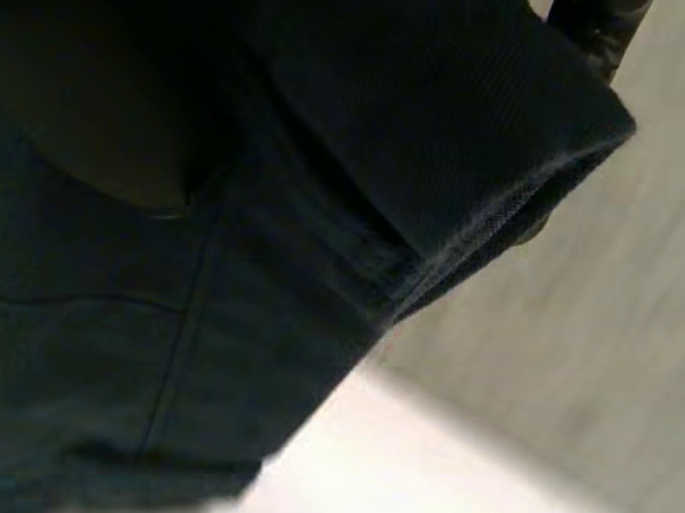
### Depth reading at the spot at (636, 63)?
58.9 cm.

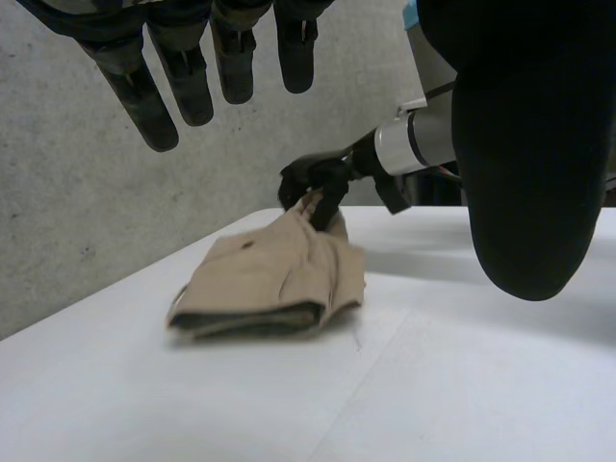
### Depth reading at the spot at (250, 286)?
41.3 cm.

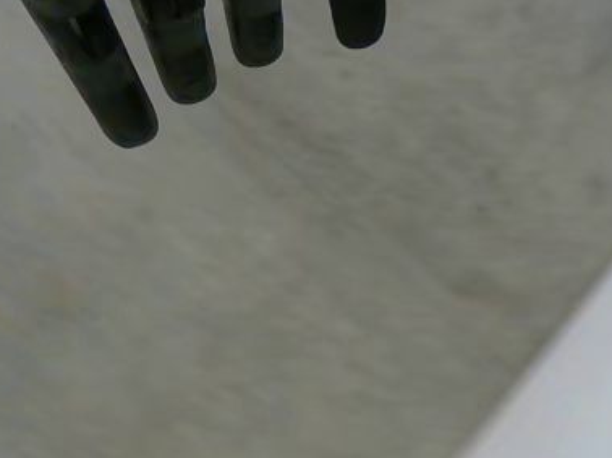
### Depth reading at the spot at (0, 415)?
61.3 cm.

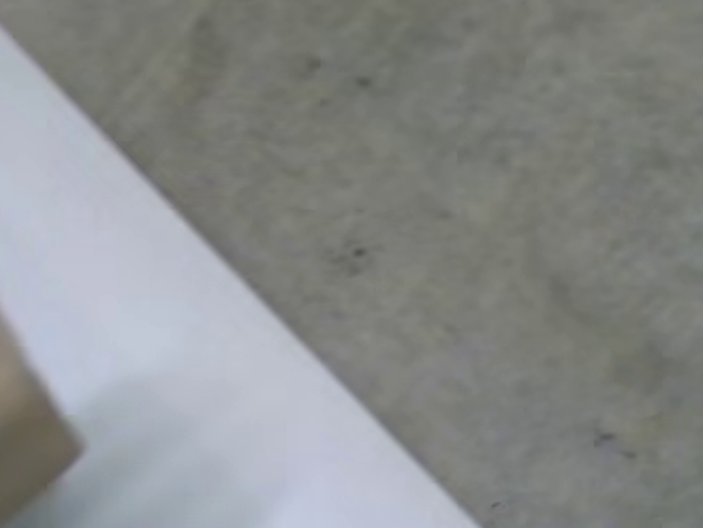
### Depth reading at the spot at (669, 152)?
52.6 cm.

